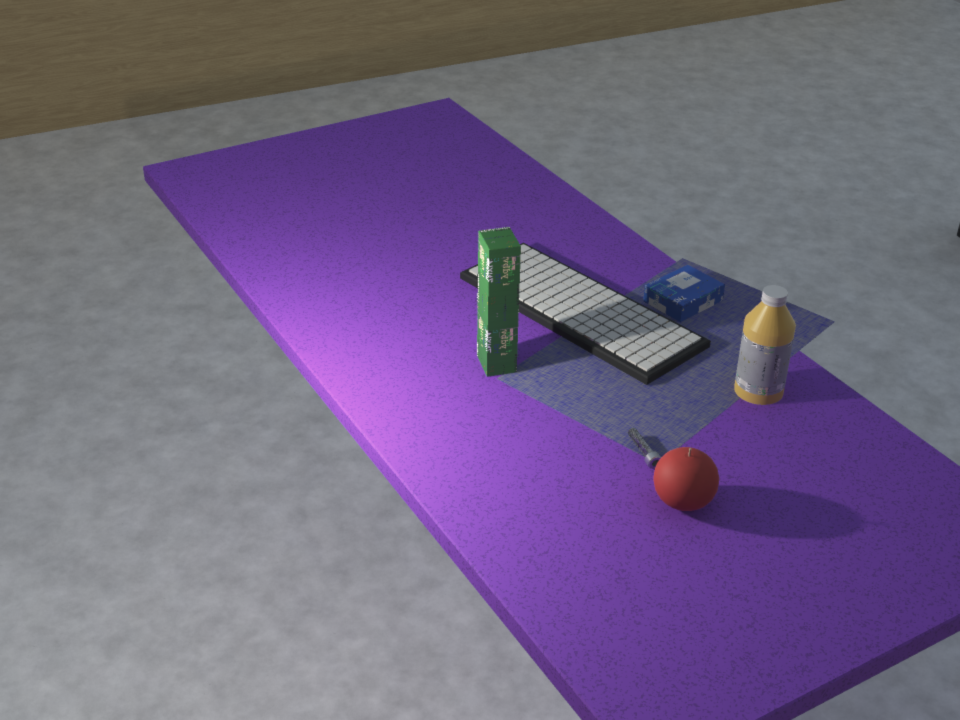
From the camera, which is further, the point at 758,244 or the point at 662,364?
the point at 758,244

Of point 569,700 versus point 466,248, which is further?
point 466,248

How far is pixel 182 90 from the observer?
14.046 ft

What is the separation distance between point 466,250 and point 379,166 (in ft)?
1.043

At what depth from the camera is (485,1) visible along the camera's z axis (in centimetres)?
458.4

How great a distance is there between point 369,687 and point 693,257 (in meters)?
1.719

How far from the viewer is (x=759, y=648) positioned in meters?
1.293

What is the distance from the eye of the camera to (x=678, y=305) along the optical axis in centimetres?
177.4

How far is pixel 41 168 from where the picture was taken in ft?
12.943

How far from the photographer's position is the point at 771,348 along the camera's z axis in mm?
1580

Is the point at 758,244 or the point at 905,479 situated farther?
the point at 758,244

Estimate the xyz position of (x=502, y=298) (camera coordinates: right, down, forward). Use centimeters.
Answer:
(2.8, -7.7, 160.9)

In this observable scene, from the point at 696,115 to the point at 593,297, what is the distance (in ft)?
8.814

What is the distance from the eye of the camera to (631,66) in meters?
4.671

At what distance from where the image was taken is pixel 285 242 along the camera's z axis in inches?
77.01

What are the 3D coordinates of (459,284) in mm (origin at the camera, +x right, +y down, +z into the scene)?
(-30, -110, 1861)

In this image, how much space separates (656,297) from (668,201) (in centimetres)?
207.1
